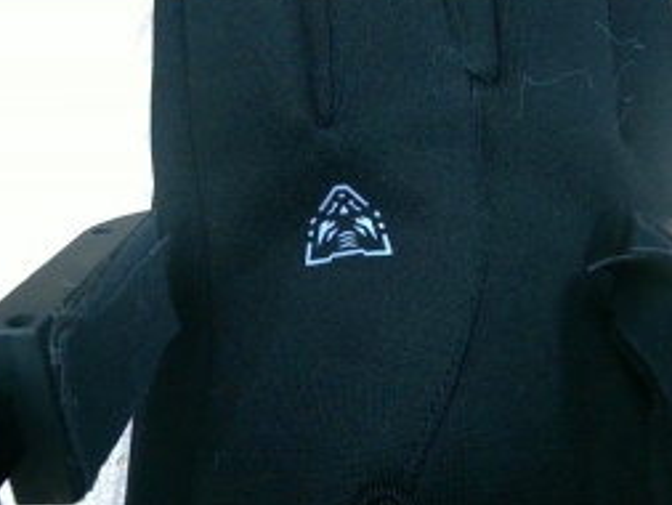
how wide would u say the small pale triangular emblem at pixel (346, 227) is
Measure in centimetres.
1.3 centimetres
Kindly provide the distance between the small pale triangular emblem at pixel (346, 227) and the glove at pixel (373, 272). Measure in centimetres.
1.0 centimetres
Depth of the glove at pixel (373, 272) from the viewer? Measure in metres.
0.102 metres
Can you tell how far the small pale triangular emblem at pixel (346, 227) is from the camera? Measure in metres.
0.105 metres
